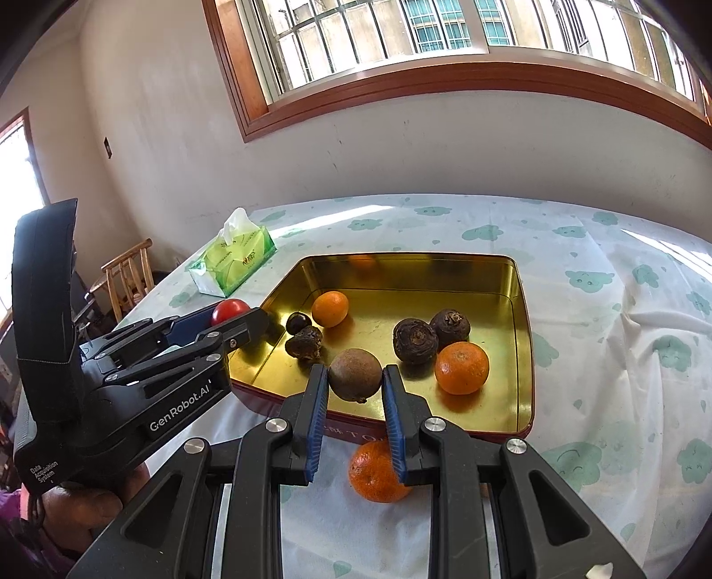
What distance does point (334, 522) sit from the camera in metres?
0.137

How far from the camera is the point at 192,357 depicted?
4.45 inches

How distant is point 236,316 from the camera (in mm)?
156

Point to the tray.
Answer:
[523, 321]

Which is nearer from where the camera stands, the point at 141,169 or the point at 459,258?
the point at 459,258

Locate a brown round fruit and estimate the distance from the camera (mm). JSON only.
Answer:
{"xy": [354, 375], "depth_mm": 110}

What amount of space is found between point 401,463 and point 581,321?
0.251m

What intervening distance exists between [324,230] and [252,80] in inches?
27.29

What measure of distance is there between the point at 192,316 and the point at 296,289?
154 mm

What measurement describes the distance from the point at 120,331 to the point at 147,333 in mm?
33

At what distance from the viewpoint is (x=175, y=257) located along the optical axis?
5.652 ft

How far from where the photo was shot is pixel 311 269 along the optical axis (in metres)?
0.322

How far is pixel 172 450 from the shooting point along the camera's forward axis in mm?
196

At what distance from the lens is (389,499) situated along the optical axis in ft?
0.426

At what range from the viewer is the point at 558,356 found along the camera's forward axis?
186 mm

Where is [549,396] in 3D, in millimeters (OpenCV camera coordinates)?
(150, 72, 164)

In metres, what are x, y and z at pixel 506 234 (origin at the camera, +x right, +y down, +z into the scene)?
(0.222, -0.101, 0.349)

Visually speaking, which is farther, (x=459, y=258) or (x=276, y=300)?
(x=276, y=300)

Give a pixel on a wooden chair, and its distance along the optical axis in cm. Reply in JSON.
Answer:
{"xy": [129, 276], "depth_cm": 100.9}

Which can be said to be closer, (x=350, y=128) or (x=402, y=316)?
(x=402, y=316)
